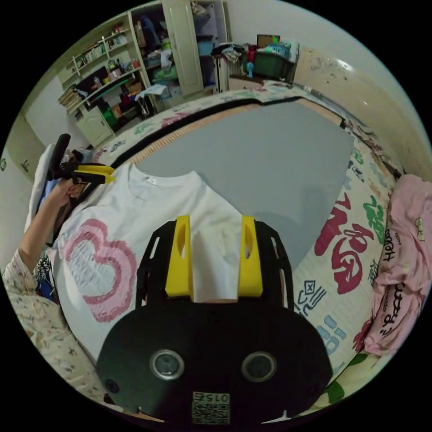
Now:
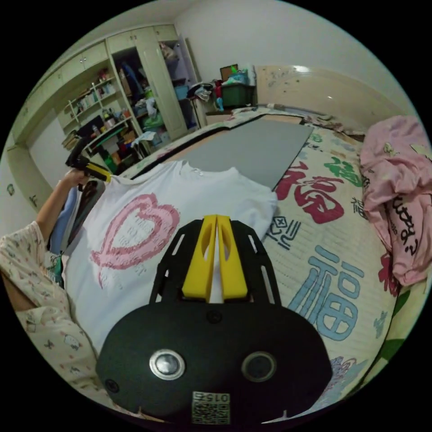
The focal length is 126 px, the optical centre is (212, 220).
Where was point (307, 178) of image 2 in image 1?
[347, 225]
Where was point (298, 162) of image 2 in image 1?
[343, 194]
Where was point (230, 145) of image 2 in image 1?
[266, 132]
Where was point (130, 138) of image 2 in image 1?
[135, 90]
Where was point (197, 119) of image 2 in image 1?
[218, 79]
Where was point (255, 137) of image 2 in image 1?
[296, 129]
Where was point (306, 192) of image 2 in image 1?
[344, 252]
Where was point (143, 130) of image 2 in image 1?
[151, 83]
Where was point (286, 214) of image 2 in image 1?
[318, 277]
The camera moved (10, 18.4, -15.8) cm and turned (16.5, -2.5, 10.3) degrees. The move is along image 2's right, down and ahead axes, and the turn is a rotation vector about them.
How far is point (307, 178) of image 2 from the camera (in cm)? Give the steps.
In image 1: (347, 225)
Lens distortion: too large to triangulate
Depth: about 42.3 cm
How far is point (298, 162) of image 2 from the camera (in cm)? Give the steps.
In image 1: (343, 194)
Lens distortion: too large to triangulate
Depth: about 50.2 cm
